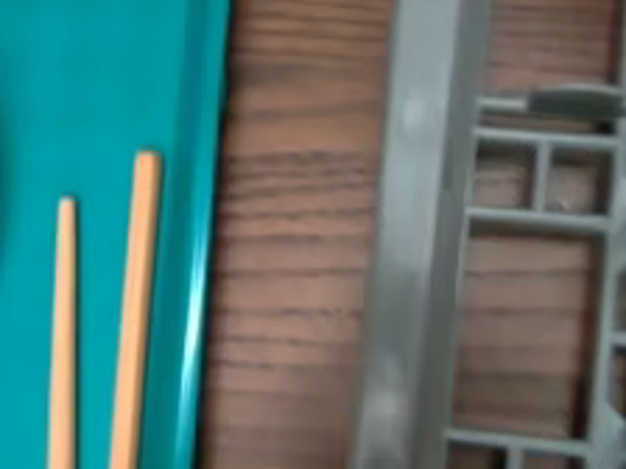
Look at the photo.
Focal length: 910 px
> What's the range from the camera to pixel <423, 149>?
Roughly 13.4 centimetres from the viewpoint.
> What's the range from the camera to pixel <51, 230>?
Roughly 24.1 centimetres from the viewpoint.
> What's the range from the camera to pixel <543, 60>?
Roughly 23.3 centimetres from the viewpoint.
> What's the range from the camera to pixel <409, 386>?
Roughly 13.0 centimetres from the viewpoint.
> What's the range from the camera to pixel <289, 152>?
Roughly 24.0 centimetres from the viewpoint.
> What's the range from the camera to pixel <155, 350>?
Roughly 23.0 centimetres from the viewpoint.
